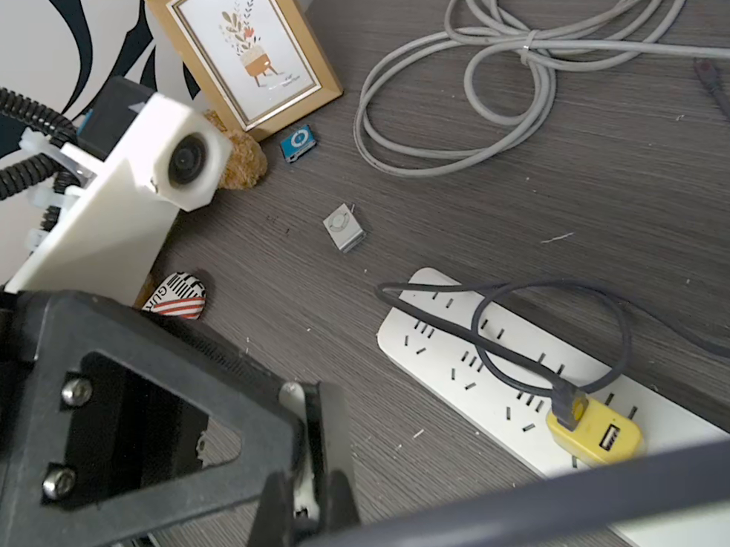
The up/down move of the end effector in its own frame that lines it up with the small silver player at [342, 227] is 0.14 m down.
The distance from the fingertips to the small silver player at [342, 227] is 0.39 m.
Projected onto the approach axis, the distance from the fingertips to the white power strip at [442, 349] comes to 0.22 m.
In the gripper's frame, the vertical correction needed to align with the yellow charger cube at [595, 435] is 0.12 m down.
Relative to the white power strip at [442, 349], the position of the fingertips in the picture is lower.
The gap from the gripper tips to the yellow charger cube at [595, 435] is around 0.22 m.
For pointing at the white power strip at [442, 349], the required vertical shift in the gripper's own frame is down.
